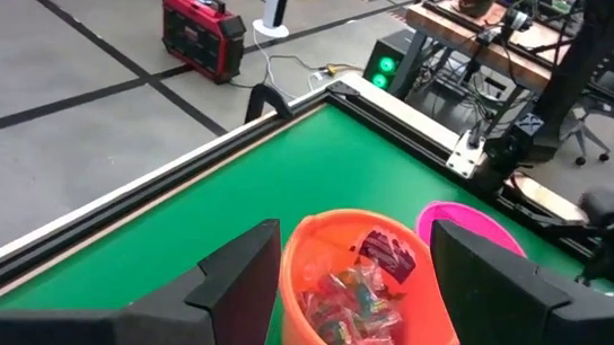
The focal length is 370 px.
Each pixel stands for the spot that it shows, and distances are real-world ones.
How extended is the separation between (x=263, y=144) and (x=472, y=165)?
418mm

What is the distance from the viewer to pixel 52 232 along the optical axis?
412mm

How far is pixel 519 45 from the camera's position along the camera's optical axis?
5.076 feet

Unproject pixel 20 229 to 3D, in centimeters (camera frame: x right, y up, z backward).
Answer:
(-101.7, -20.3, -134.8)

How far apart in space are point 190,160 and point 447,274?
0.501 meters

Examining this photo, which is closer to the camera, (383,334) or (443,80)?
(383,334)

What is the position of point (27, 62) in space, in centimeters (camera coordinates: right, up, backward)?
(-148.3, 58.6, -201.5)

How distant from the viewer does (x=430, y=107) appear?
2.623 m

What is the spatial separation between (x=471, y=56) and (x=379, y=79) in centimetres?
82.4

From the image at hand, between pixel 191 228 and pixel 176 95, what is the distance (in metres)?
1.833

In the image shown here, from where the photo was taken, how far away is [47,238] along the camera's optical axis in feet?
1.343

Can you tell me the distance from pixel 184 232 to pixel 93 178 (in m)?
1.335

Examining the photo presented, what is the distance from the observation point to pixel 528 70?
1.454m

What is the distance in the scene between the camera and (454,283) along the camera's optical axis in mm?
89

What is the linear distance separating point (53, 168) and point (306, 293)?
158.8 centimetres

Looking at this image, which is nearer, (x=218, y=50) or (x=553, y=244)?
(x=553, y=244)

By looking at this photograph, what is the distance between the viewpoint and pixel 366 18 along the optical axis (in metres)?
3.974

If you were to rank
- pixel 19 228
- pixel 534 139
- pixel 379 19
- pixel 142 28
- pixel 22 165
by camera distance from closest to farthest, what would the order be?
pixel 534 139
pixel 19 228
pixel 22 165
pixel 142 28
pixel 379 19

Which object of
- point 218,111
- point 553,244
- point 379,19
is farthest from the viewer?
point 379,19

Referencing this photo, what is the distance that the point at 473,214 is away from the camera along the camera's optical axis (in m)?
0.464

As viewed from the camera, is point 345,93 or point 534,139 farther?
point 345,93

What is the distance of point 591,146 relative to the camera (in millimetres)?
3149

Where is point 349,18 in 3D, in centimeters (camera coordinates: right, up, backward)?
(45.0, 162.3, -383.0)
